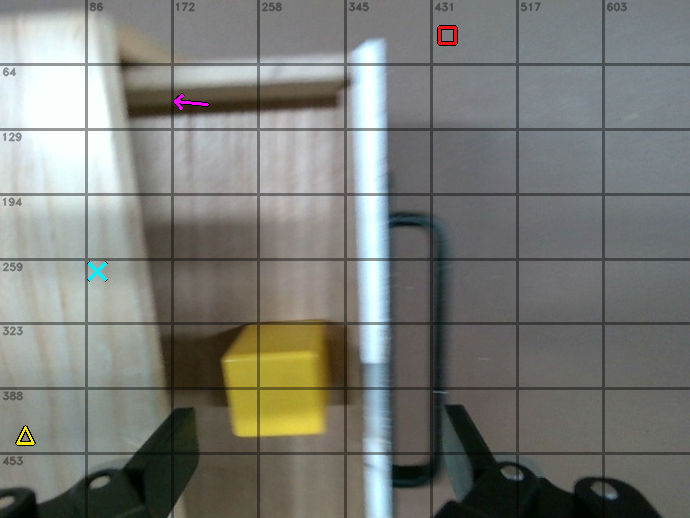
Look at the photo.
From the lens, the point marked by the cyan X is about 17.2 cm away.
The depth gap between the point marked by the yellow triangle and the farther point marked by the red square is 13.9 cm.
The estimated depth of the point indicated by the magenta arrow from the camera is 21.8 cm.
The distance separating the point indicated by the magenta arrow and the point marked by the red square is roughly 22.8 cm.
